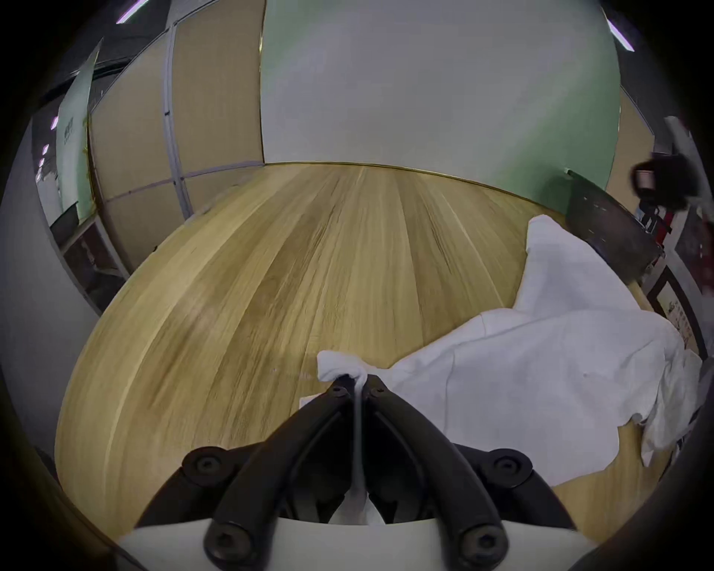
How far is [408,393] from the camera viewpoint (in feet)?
0.385

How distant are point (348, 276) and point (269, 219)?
0.158m

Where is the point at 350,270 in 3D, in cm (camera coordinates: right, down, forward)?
(-0.6, -1.5, 19.7)

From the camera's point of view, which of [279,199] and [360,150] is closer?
[279,199]

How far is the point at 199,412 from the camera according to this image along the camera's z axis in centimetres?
9.4

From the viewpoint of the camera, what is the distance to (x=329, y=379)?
118mm

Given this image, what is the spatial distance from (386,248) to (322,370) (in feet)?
0.488

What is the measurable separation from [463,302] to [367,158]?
45.9cm

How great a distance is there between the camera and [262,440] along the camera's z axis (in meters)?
0.091

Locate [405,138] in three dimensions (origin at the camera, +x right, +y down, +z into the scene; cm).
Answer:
(11.7, -36.3, 42.9)

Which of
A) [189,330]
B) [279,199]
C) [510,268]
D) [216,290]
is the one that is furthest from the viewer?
[279,199]

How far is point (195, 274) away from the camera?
18.1 cm

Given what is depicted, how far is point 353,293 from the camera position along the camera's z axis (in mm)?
177

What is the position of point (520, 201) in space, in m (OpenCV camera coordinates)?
(0.459, -0.240, 0.450)

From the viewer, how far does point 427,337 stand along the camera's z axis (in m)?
0.149

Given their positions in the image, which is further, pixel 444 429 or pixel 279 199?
pixel 279 199

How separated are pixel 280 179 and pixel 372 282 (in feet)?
1.158

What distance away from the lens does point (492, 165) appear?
0.432 metres

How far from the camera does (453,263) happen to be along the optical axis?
21.5 cm

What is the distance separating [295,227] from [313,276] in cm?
9.6

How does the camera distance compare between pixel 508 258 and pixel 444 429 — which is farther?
pixel 508 258

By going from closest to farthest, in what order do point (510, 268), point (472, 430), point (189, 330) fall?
point (472, 430), point (189, 330), point (510, 268)

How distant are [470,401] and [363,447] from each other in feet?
0.253
